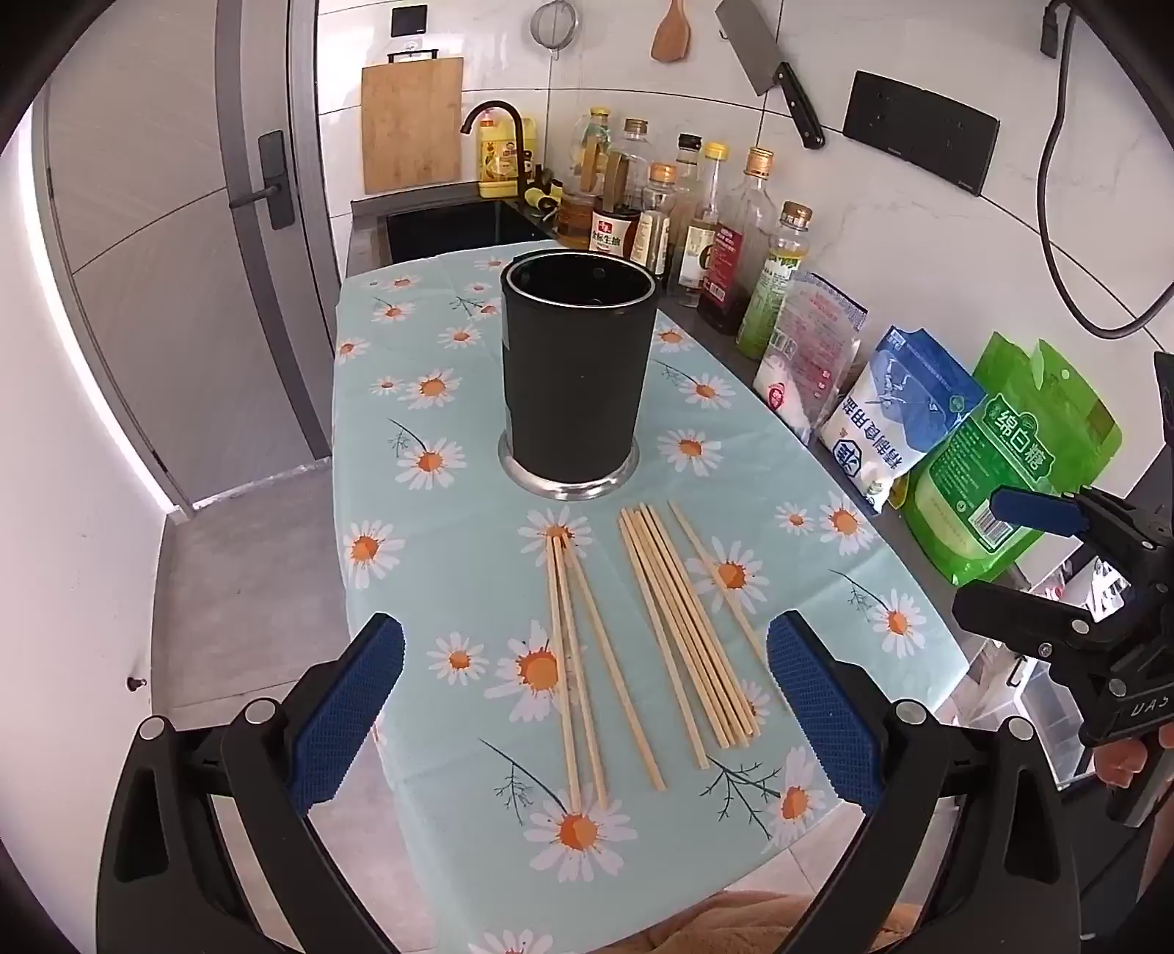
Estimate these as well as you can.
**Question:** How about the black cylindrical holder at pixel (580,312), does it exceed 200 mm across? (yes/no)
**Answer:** no

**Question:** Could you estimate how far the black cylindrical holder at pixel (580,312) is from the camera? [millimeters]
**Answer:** The black cylindrical holder at pixel (580,312) has a depth from the camera of 246 mm.

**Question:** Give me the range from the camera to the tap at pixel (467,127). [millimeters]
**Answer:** Looking through the camera, the tap at pixel (467,127) is about 713 mm away.

